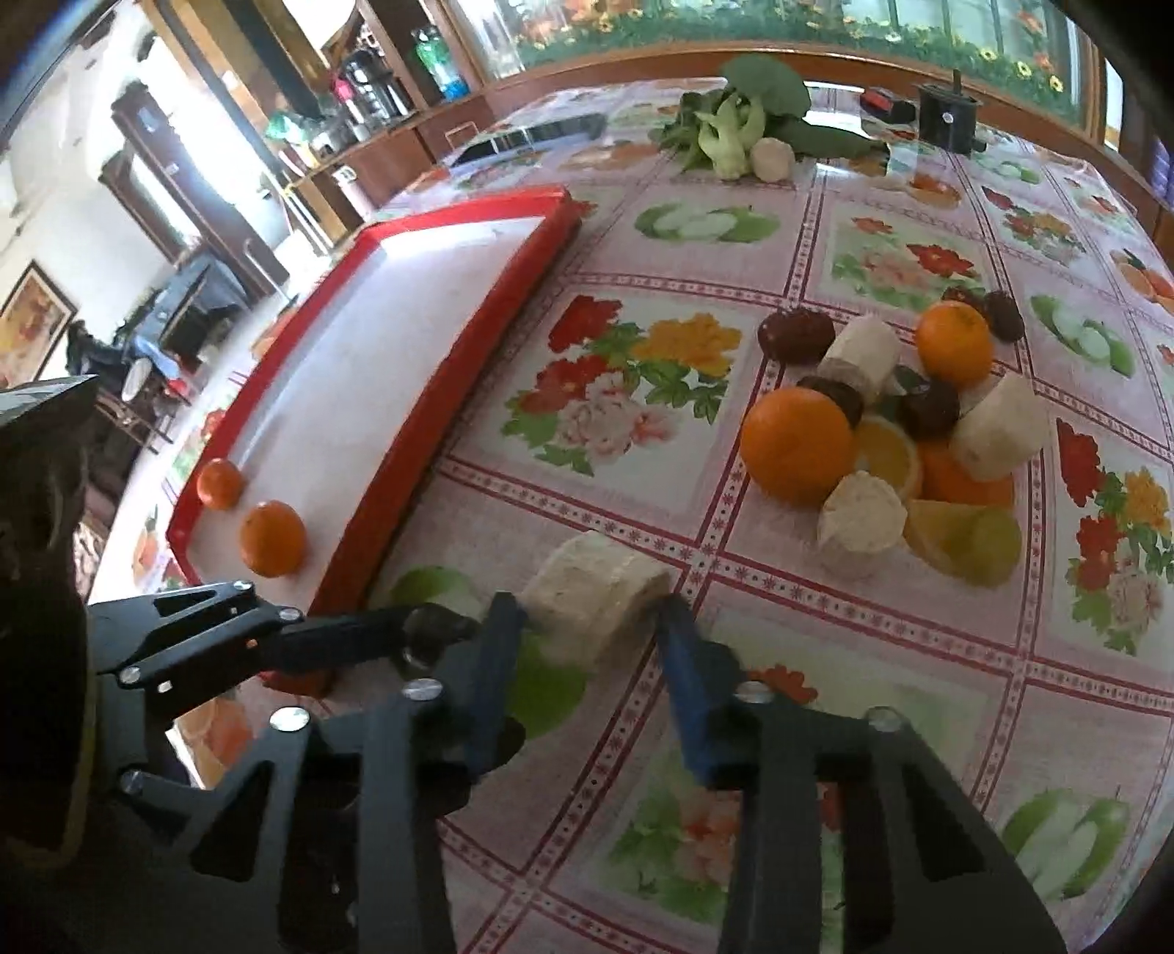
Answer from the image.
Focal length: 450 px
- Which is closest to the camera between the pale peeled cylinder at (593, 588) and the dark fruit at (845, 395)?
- the pale peeled cylinder
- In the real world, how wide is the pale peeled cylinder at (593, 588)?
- 1.3 inches
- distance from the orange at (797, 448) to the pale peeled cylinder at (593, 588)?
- 2.7 inches
